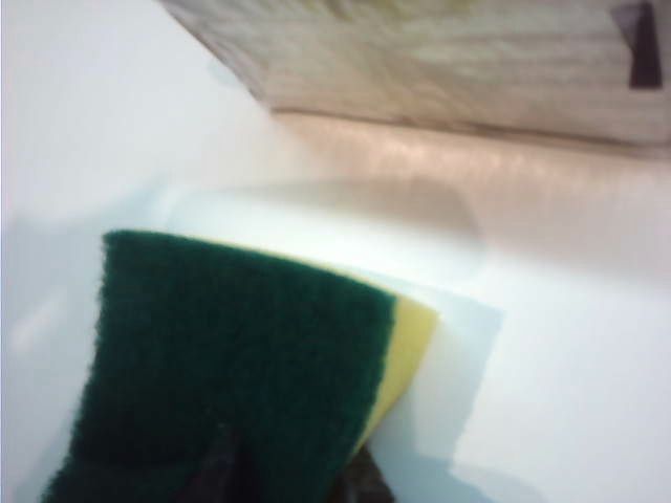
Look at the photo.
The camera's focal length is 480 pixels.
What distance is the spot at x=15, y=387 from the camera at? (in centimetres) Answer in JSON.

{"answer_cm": 15.4}

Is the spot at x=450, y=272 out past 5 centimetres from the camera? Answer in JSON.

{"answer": true}

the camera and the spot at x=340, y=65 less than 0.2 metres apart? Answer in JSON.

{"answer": true}

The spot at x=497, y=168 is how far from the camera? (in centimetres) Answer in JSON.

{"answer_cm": 10.0}

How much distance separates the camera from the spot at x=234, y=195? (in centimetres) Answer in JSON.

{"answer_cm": 13.0}

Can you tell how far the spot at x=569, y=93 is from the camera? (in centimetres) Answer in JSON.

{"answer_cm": 8.5}

